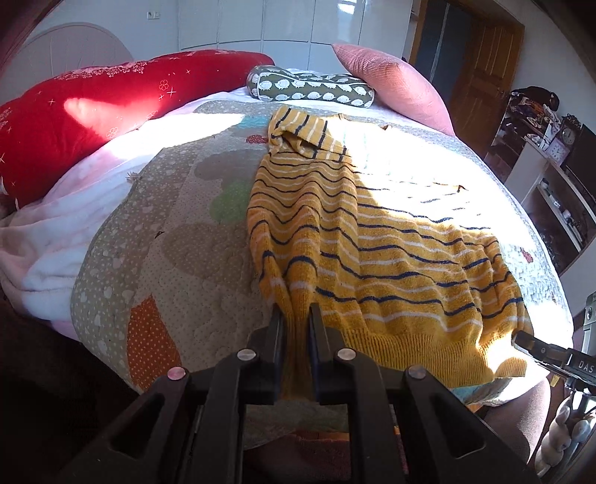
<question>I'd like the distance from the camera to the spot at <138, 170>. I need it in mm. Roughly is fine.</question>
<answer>313</answer>
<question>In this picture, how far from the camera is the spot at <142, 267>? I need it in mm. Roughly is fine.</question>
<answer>193</answer>
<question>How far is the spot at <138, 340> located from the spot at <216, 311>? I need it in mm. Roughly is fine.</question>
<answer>81</answer>
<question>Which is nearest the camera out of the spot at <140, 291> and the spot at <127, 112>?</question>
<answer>spot at <140, 291></answer>
